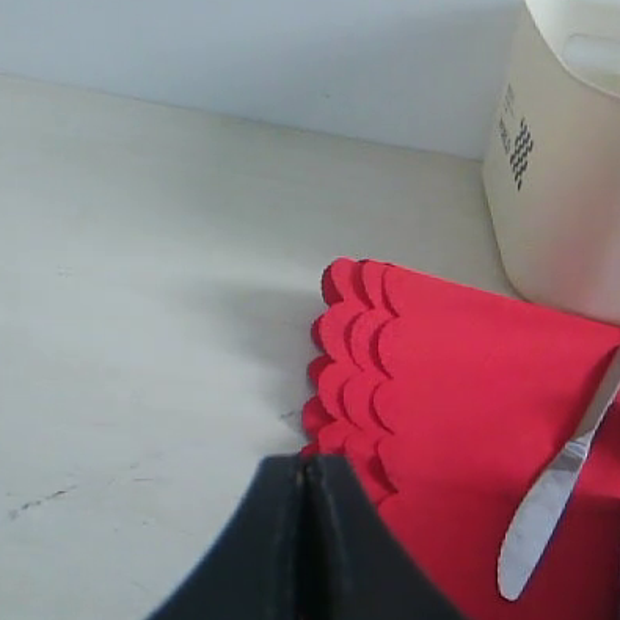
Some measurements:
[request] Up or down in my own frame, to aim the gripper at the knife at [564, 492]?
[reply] Down
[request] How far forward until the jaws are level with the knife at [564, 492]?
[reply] 20.5cm
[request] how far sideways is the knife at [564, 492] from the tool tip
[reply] Right: 11.9cm
